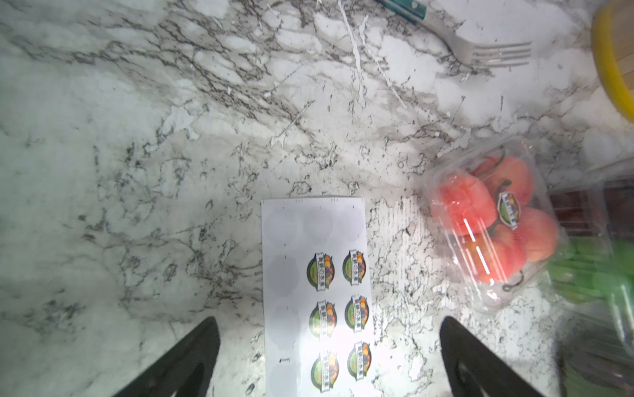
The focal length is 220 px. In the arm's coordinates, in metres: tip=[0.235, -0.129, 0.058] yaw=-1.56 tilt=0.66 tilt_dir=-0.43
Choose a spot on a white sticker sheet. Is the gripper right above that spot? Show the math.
White sticker sheet: pixel (316, 291)
Going straight down, the gripper lands at: (300, 295)
Gap right in the picture ≈ 0.011 m
Gap up in the picture ≈ 0.002 m
Picture right, in the arm's axes = (cos(yaw), sin(yaw)) = (cos(-1.56), sin(-1.56)) = (0.011, -1.000)
Picture up, in the arm's axes = (-sin(yaw), cos(yaw)) = (1.000, 0.011)
Move = gap right × picture right + gap up × picture up = 0.011 × (0.011, -1.000) + 0.002 × (1.000, 0.011) = (0.002, -0.011) m
Goal = tip + move = (0.235, -0.129) + (0.002, -0.011) = (0.237, -0.140) m
Distance to move = √(0.002² + (-0.011)²) = 0.011 m
Lined up (within 0.02 m)? 0.011 < 0.02, so yes
